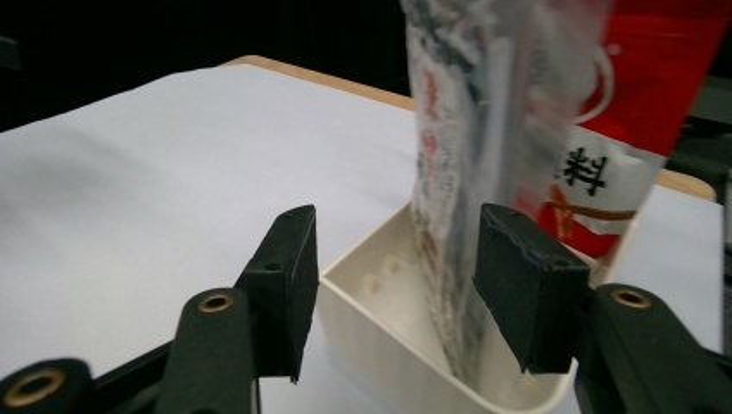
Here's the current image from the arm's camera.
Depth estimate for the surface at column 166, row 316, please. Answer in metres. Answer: 0.28 metres
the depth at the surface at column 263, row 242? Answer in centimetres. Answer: 8 centimetres
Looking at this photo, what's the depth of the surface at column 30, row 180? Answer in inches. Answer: 16 inches
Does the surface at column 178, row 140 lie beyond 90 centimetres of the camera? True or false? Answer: false
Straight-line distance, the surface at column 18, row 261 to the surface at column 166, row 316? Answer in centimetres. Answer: 16 centimetres
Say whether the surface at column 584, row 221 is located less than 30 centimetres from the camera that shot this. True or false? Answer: true
